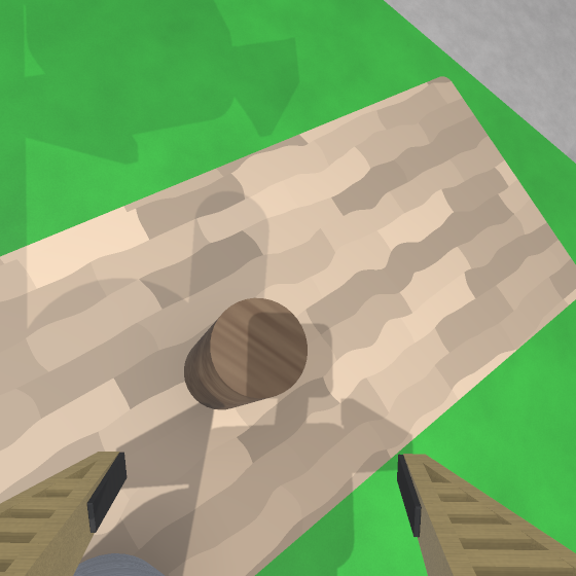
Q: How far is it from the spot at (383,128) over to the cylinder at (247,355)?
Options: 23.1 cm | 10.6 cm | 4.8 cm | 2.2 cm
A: 23.1 cm
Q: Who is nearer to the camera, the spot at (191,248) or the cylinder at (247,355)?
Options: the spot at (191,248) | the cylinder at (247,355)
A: the cylinder at (247,355)
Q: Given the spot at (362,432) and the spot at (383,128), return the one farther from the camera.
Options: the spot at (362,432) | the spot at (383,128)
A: the spot at (383,128)
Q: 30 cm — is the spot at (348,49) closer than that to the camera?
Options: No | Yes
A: No
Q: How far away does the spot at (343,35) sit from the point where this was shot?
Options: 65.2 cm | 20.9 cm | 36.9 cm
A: 36.9 cm
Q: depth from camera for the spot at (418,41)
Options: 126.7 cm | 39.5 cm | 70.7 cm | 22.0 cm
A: 39.5 cm
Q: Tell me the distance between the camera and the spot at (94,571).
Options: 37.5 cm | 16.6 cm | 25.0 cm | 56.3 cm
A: 16.6 cm
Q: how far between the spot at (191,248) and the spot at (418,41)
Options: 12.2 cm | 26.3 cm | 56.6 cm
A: 26.3 cm
